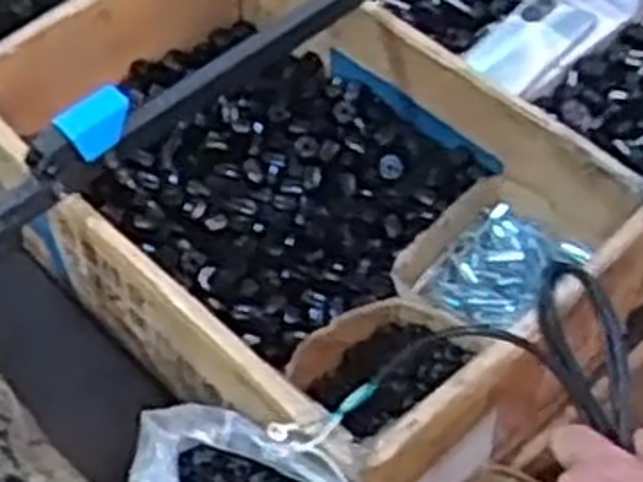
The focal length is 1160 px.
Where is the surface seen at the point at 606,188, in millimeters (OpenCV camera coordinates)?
(225, -42, 920)

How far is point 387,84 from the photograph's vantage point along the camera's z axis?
1114mm

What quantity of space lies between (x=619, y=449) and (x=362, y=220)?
441 millimetres

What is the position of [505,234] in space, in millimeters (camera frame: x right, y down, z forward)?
(164, -6, 1039)

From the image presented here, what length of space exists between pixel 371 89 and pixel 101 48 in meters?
0.262

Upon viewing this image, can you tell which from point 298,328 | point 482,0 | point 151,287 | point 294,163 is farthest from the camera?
point 482,0

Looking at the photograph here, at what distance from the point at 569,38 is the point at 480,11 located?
0.361 feet

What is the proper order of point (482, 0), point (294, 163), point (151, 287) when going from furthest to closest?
point (482, 0), point (294, 163), point (151, 287)

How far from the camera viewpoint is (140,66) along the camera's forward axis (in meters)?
1.134

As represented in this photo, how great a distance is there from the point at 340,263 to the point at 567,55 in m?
0.331

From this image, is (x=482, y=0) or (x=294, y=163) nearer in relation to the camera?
(x=294, y=163)

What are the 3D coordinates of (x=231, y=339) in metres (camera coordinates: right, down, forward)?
(-0.065, 0.070, 0.830)

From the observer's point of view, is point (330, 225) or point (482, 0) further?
point (482, 0)

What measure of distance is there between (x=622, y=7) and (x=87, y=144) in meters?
0.592

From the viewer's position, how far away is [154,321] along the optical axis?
0.900 m

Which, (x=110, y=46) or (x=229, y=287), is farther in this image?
(x=110, y=46)

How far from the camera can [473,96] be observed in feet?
3.287

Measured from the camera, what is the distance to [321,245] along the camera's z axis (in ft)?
3.414

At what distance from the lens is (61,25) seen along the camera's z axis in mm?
1032

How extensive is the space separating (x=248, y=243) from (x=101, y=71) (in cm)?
24.5

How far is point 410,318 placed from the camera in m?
0.962

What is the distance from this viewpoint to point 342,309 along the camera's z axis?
0.979m

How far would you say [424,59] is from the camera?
1.018 m
